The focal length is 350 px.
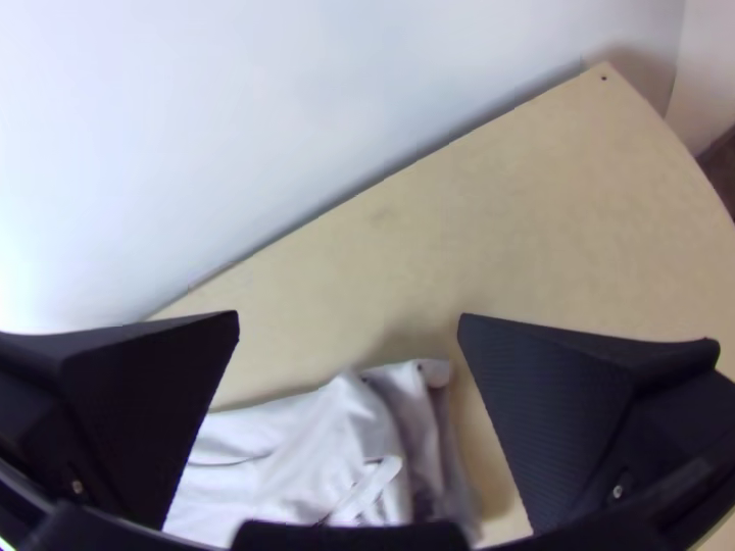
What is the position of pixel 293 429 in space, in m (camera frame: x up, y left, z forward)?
(-0.158, 0.072, 0.326)

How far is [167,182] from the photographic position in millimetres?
326

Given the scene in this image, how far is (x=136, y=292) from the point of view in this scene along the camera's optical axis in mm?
482

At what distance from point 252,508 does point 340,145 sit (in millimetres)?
423

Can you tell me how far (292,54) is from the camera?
0.812 feet

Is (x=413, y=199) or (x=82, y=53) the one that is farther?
(x=413, y=199)

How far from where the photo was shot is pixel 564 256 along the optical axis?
25.7 centimetres

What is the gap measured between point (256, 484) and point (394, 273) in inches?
10.78

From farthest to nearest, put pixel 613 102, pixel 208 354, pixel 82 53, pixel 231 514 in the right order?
1. pixel 231 514
2. pixel 613 102
3. pixel 82 53
4. pixel 208 354

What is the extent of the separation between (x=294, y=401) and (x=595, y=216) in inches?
12.97

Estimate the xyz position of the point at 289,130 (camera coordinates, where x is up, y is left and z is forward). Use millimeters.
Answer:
(143, 77, 320)

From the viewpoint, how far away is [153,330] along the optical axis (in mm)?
65

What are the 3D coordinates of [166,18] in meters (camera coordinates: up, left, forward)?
(0.190, 0.151, 0.178)

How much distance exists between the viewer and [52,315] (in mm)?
460

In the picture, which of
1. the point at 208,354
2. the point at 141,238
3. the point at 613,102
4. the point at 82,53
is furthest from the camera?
the point at 141,238

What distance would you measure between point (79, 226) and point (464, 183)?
0.45 m

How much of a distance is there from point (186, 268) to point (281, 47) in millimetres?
355

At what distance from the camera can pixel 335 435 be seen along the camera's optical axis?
0.898 ft

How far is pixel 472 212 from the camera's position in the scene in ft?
1.01

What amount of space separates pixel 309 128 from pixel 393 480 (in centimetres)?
32.5

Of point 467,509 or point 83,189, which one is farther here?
point 83,189

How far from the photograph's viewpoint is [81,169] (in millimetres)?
263
